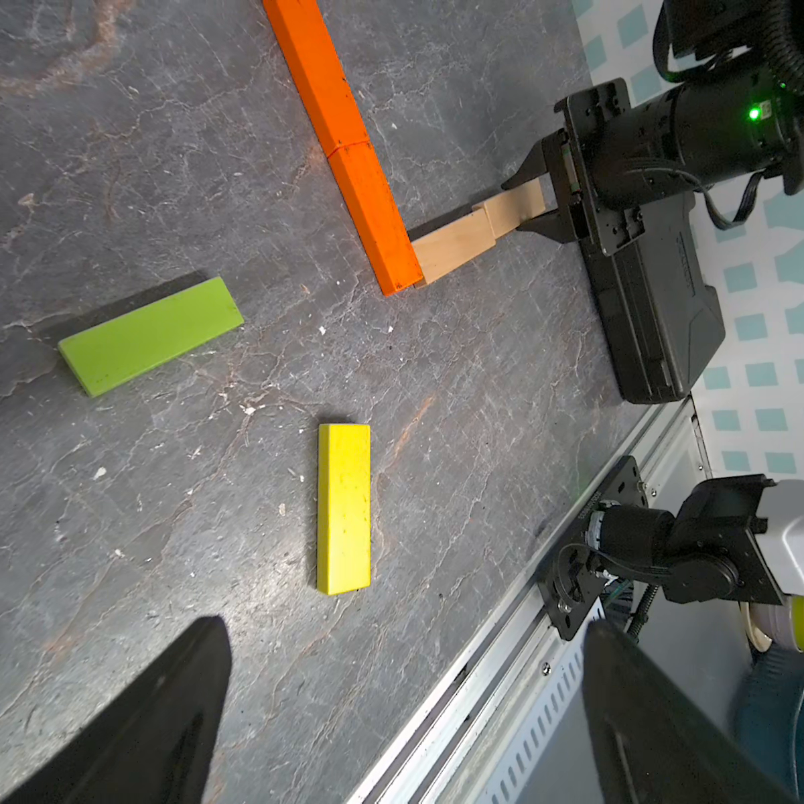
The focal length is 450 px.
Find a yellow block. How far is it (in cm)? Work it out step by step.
Location: (345, 439)
Edge pixels: (318, 509), (370, 509)
Span in pixels = 370 - 318 = 52 px
Real span ~ 3.0 cm
Depth = focal length * real span / span in pixels = 450 * 3.0 / 52 = 26.0 cm
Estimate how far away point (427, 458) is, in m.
0.317
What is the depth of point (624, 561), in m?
0.395
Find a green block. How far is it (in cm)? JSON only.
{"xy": [117, 350], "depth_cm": 19.5}
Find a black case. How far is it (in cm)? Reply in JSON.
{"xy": [658, 308], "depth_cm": 44.7}
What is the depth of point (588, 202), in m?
0.311
